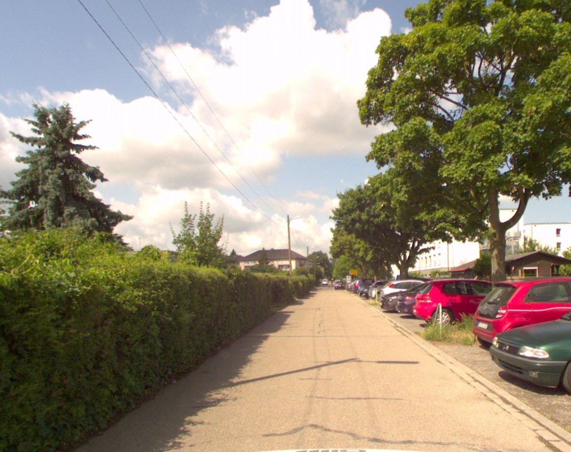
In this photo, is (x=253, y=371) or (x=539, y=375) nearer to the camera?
(x=539, y=375)

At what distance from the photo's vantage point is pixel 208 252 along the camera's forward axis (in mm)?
12714

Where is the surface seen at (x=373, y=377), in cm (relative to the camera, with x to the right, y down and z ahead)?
(139, 233, 663)

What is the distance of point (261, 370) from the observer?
7443mm

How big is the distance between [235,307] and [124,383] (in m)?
7.02

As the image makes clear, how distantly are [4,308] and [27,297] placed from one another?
12.6 inches

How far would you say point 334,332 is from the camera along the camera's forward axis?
41.1ft

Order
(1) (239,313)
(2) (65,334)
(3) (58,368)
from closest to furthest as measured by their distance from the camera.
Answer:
(2) (65,334) < (3) (58,368) < (1) (239,313)

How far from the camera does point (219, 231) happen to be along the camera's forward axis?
13.0 m

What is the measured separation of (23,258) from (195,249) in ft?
27.0

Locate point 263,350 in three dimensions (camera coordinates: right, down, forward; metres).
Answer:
(-0.45, 2.69, 9.60)

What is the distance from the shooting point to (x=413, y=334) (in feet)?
37.7

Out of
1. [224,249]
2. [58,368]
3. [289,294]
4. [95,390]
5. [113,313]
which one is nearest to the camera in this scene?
[58,368]

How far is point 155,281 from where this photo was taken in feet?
21.1

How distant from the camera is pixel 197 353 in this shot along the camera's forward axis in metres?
8.51

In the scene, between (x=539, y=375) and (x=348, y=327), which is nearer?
(x=539, y=375)

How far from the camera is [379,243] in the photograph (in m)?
25.4

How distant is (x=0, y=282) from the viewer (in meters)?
3.44

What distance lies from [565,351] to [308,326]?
31.6ft

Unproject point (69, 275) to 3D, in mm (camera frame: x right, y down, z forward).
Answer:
(-2144, 512, 4671)

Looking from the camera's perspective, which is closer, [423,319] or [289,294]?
[423,319]

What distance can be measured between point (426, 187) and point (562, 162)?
3.63m

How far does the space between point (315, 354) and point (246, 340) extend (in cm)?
292
